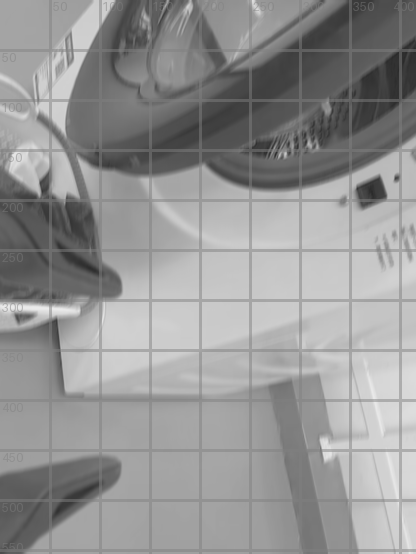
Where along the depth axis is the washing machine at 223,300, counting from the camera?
43.7 centimeters

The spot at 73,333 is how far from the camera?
56.5 centimeters

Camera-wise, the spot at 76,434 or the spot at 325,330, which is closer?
the spot at 325,330

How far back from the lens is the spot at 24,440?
47.2 centimeters

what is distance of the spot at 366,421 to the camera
108.3 centimeters

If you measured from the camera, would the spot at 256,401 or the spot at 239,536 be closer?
the spot at 239,536

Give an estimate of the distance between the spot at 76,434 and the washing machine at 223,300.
30.7 centimeters

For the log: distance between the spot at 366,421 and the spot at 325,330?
81.5 centimeters

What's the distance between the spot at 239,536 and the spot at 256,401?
35.4 centimeters

